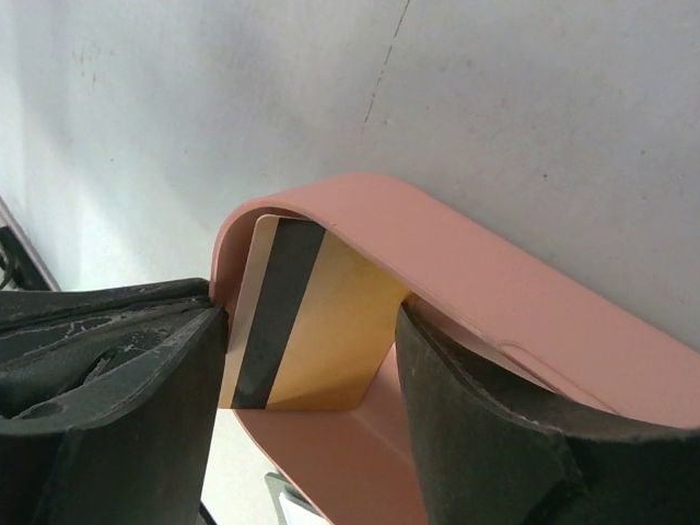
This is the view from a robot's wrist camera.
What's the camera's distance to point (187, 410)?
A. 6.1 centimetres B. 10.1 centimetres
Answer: B.
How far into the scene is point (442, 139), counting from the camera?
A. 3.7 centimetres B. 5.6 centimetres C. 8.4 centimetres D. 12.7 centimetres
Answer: D.
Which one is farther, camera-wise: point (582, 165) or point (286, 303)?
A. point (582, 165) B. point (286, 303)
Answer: B.
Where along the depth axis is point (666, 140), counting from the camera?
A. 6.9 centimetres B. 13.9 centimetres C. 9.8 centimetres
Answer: C.
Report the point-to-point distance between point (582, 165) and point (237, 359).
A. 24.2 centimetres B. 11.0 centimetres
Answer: B.
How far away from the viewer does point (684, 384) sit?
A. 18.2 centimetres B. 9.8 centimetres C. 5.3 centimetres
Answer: B.
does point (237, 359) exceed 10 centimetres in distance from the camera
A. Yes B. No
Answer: A.
